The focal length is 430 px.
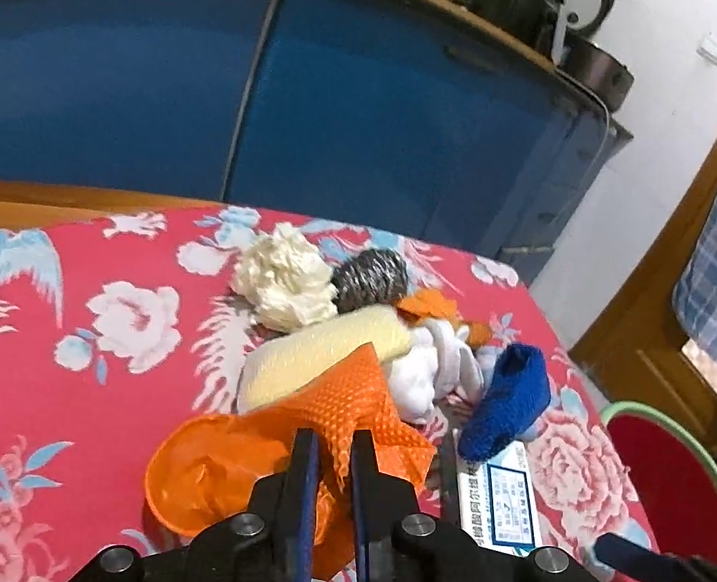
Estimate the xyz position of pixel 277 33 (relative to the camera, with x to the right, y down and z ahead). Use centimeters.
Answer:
(-9.4, -31.8, 44.8)

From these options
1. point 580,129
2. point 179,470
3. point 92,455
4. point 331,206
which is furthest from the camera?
point 580,129

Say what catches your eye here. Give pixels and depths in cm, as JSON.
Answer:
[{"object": "floral counter", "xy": [2, 411], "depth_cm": 14.9}, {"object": "orange cloth", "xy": [237, 466], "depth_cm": 11.9}, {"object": "blue cabinets", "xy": [106, 86], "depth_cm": 37.1}, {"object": "red basin", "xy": [668, 480], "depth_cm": 38.2}]

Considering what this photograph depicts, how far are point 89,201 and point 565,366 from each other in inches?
16.99

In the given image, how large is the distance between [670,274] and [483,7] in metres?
0.980

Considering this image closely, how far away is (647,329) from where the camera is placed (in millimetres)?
1202

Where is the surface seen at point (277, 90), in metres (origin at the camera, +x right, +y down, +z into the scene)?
(-0.102, -0.264, 0.507)

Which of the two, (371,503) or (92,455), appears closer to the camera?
(371,503)

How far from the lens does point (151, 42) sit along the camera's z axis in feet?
1.212

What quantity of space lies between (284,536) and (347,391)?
0.212 feet

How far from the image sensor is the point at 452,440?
22.8 centimetres

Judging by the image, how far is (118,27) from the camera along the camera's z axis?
13.13 inches

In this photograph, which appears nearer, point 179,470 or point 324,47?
point 179,470

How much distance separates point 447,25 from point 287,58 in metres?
0.271

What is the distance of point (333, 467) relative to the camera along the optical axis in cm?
10.8

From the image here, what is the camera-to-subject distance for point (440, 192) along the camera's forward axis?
85.5 centimetres

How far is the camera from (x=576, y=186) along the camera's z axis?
121.3 centimetres

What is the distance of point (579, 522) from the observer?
21.5cm
